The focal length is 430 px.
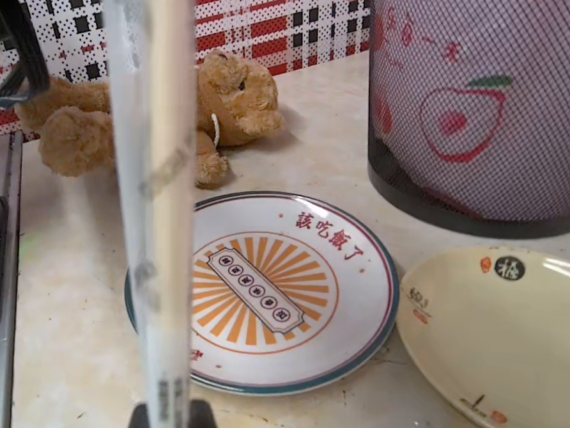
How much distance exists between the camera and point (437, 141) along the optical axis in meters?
0.388

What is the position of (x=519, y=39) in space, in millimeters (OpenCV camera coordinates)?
(145, -106, 328)

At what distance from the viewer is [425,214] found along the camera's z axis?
427 millimetres

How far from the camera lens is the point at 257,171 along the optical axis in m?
0.502

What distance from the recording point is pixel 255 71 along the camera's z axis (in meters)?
0.522

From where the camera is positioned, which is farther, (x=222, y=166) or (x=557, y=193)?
(x=222, y=166)

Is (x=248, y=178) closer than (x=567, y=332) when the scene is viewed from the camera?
No

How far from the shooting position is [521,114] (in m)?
0.358

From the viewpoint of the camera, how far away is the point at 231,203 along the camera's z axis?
41.5 centimetres

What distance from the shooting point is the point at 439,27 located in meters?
0.338

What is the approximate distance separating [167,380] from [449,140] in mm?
352

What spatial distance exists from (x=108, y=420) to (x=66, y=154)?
0.729 feet

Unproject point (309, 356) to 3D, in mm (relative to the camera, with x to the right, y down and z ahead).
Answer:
(12, 85, 298)

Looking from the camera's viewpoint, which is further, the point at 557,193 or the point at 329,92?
the point at 329,92

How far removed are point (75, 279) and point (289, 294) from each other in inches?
7.40

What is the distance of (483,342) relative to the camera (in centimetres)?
32.8

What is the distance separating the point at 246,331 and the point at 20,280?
0.218m
